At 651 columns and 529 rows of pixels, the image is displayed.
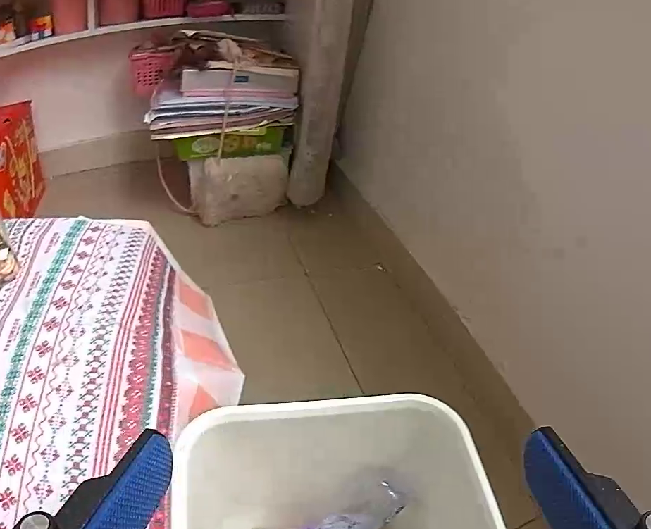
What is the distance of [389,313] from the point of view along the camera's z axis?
31.35 inches

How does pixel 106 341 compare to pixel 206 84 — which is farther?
pixel 206 84

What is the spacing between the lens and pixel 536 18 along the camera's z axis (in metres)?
0.455

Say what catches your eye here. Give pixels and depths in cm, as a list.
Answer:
- bin (475,475): 27.8 cm

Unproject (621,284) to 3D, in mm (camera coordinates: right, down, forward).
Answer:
(324, 14, 397)

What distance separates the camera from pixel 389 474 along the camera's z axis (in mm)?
375

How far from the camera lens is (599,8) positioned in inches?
14.20

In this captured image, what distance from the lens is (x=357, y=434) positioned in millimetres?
340

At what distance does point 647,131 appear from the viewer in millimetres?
345

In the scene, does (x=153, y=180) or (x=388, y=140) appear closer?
(x=388, y=140)

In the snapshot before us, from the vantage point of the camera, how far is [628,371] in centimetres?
38.6

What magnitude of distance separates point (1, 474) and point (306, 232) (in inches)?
31.73

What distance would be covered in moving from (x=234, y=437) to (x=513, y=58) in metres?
0.565

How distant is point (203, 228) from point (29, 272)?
56.1cm

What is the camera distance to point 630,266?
0.386 m

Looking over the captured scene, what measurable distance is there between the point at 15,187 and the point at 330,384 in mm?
895

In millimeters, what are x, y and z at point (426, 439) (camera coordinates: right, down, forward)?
(84, 145, 334)

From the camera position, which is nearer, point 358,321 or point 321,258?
point 358,321
